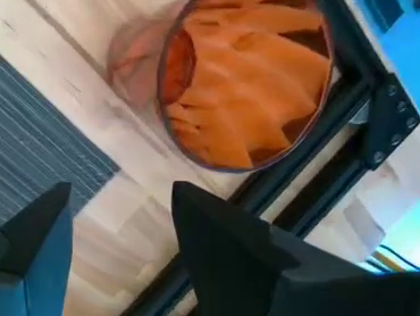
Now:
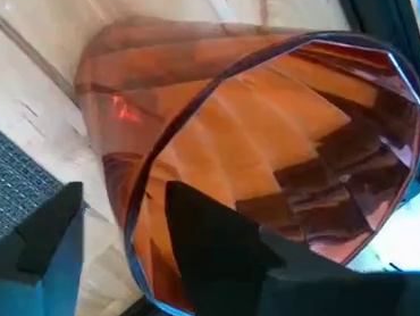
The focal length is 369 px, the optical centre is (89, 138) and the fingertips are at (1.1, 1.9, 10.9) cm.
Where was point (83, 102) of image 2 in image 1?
[113, 82]
